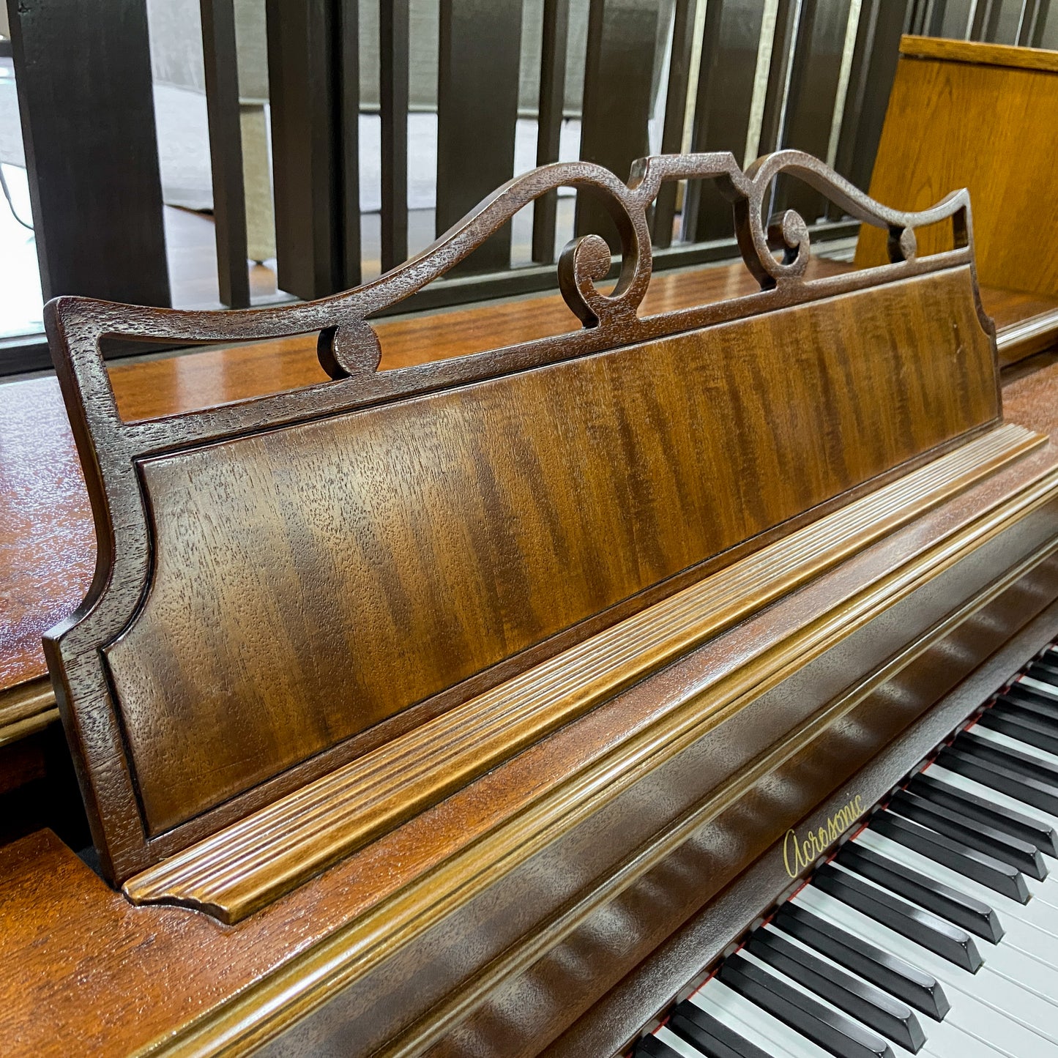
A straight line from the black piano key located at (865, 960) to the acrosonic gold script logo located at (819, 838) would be 6 cm long.
